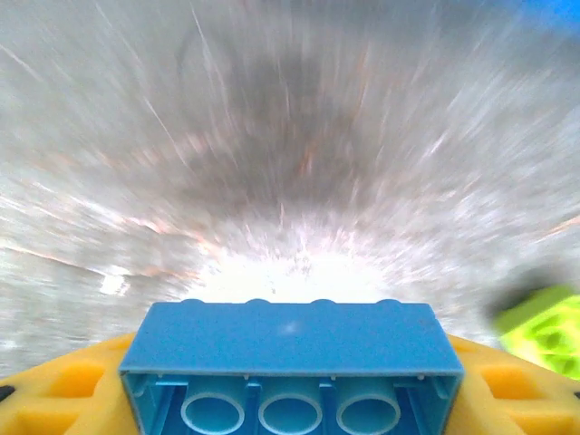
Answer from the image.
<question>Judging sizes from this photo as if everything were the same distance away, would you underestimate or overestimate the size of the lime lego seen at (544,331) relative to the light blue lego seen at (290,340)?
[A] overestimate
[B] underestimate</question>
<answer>B</answer>
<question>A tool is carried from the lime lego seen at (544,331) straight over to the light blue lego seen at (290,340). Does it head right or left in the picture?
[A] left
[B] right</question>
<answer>A</answer>
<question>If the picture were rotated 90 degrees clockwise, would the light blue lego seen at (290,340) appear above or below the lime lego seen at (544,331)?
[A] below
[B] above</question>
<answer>B</answer>
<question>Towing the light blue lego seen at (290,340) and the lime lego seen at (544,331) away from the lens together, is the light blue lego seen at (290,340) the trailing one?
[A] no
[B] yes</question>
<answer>B</answer>
